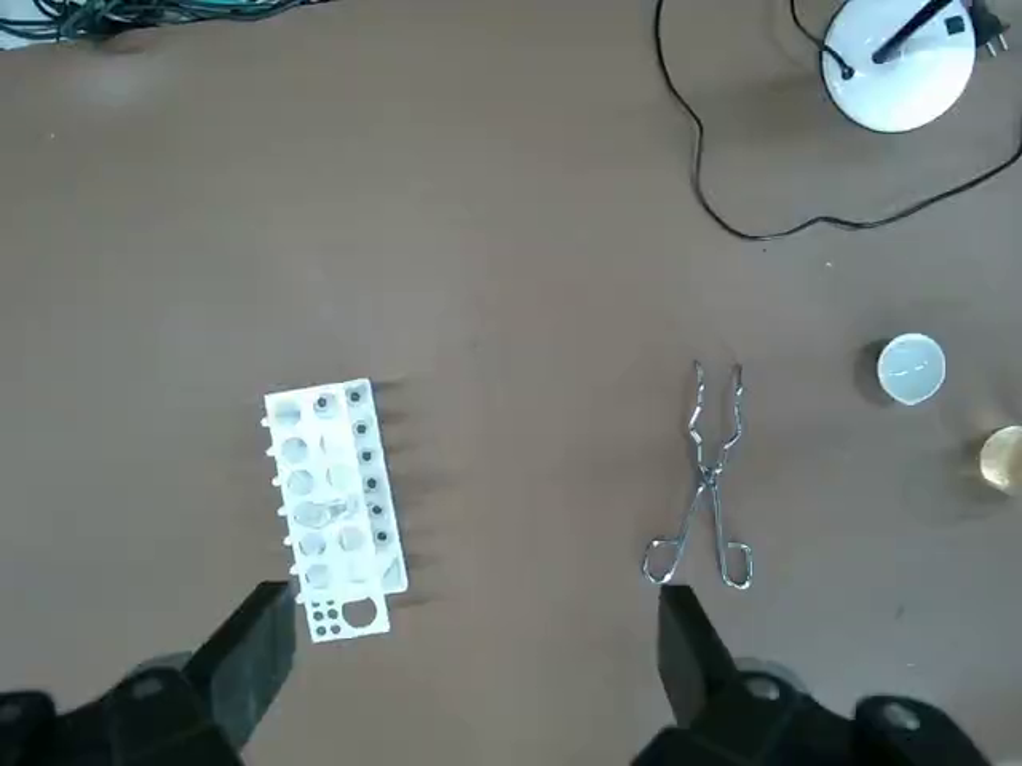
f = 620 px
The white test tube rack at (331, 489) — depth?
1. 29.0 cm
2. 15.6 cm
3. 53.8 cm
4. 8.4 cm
3. 53.8 cm
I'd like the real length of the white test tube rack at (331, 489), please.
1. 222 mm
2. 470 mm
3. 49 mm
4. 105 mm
1. 222 mm
